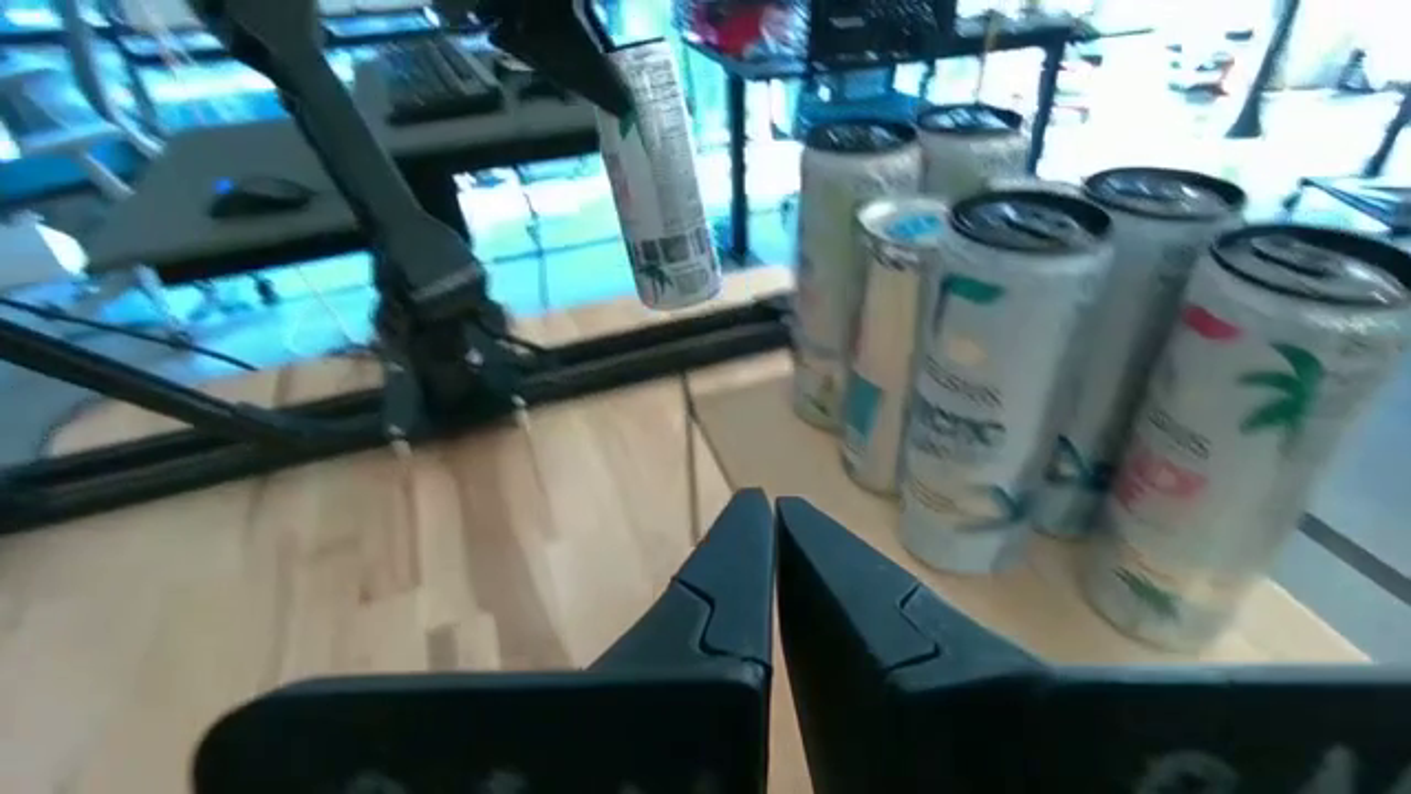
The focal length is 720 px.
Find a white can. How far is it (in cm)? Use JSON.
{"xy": [898, 221], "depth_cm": 29.7}
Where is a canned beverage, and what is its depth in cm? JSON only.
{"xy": [1173, 208], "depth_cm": 24.5}
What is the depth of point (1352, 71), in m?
3.592
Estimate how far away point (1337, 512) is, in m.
1.636
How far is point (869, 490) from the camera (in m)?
0.360
